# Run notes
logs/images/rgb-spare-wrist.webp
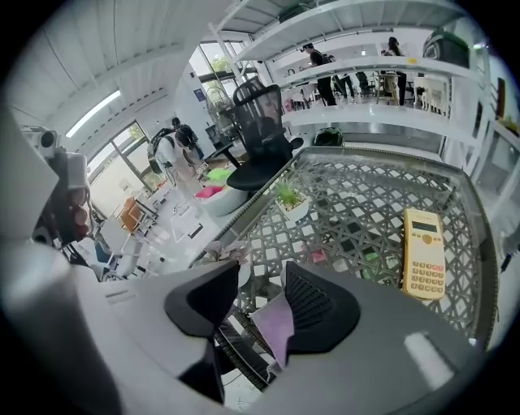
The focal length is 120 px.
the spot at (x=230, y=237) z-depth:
30.0 centimetres.
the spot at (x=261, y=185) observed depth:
86.5 centimetres.
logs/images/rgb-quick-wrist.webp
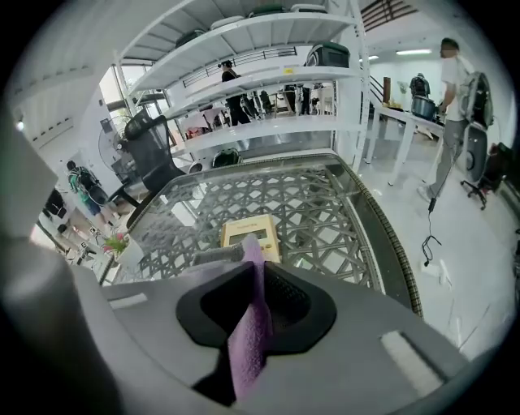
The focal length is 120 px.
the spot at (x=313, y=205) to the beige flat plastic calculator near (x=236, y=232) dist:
14.7 centimetres.
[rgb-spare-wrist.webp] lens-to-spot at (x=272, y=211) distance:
32.0 centimetres.
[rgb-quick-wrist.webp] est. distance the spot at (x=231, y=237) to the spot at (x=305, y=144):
168.3 centimetres.
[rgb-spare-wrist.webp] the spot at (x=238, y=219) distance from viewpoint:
33.4 centimetres.
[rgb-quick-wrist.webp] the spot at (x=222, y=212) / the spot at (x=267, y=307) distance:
21.1 centimetres.
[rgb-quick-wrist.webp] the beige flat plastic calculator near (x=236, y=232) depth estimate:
17.7 centimetres.
